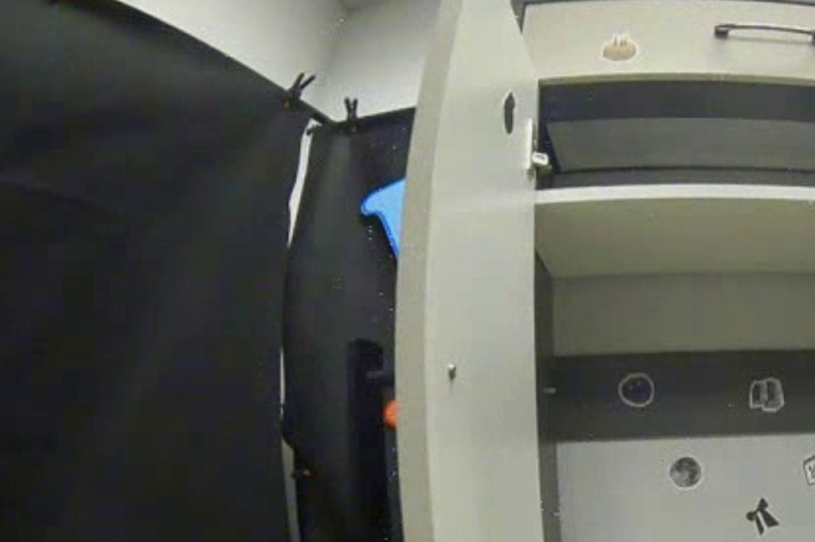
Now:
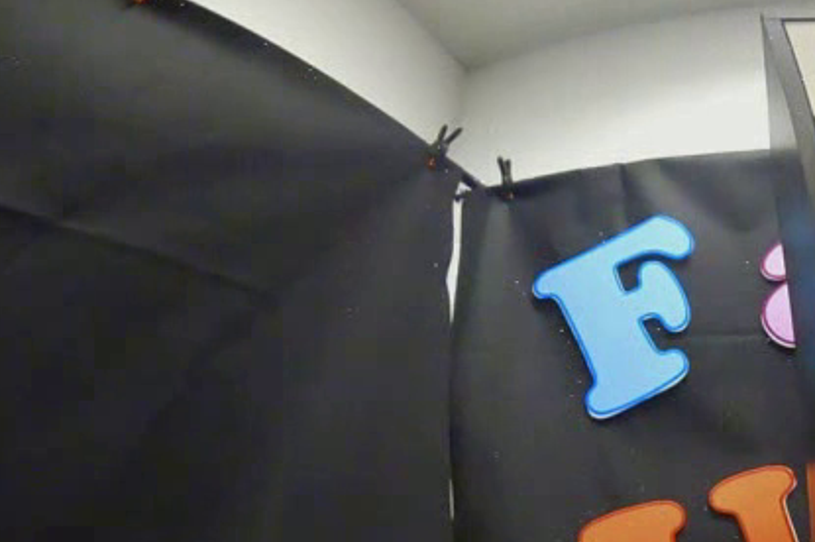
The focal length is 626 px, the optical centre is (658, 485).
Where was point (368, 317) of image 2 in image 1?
[220, 235]
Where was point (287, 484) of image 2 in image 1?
[150, 369]
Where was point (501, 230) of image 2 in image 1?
[342, 158]
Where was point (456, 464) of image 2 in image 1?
[289, 356]
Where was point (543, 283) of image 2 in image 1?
[370, 202]
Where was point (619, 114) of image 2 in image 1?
hidden
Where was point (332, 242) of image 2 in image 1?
[196, 176]
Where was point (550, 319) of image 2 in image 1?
[373, 231]
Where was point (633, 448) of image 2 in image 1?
hidden
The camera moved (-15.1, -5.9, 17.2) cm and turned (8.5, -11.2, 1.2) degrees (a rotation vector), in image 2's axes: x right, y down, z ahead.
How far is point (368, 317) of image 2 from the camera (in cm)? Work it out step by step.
Match in image 1: (220, 235)
Lens distortion: too large to triangulate
Estimated depth ≈ 72.8 cm
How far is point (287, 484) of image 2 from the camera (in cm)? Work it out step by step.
Match in image 1: (150, 369)
Lens distortion: too large to triangulate
Estimated depth ≈ 60.6 cm
